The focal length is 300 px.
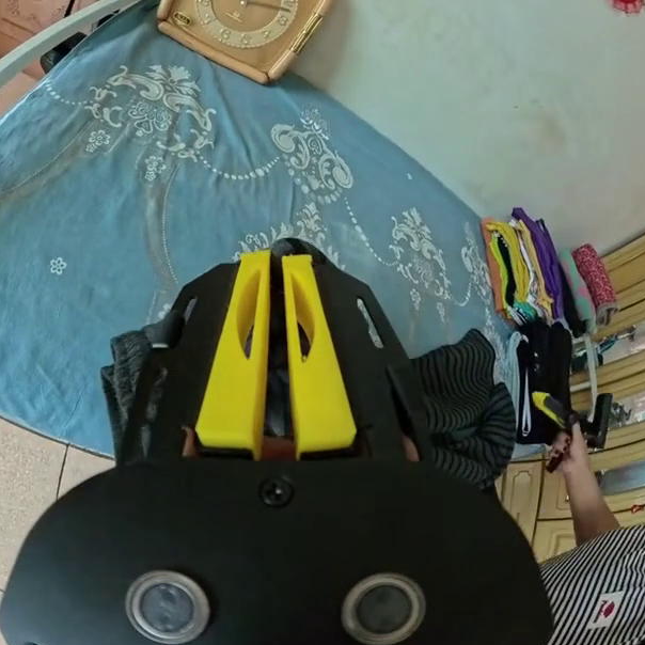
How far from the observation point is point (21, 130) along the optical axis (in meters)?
0.239

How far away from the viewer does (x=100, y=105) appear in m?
0.332

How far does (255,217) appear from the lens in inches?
19.33

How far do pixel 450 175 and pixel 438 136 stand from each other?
0.195 metres

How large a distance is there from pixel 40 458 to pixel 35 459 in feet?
0.046

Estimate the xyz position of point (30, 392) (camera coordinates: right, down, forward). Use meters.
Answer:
(-0.324, 0.100, 0.237)

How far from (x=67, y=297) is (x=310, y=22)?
78.0cm

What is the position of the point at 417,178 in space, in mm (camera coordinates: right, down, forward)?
(332, -465, 914)

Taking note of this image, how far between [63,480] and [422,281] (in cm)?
110.7

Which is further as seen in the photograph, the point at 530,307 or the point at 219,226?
the point at 530,307

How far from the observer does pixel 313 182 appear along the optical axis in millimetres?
608

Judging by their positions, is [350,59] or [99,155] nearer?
[99,155]

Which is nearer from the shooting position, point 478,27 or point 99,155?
point 99,155

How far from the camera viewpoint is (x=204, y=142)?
1.503ft

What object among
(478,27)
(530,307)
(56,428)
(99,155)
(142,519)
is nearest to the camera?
(142,519)

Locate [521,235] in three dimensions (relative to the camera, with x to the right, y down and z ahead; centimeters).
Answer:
(77.0, -29.0, 98.9)

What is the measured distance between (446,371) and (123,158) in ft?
2.634

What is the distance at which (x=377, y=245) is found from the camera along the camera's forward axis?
0.684 m

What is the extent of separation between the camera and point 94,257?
31.1cm

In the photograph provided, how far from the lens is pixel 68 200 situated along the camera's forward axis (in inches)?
11.53

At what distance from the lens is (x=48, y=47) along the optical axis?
20.3cm

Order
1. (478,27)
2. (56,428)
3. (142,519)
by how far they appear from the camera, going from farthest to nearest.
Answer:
(478,27), (56,428), (142,519)

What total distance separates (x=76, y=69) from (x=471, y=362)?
1.152 m
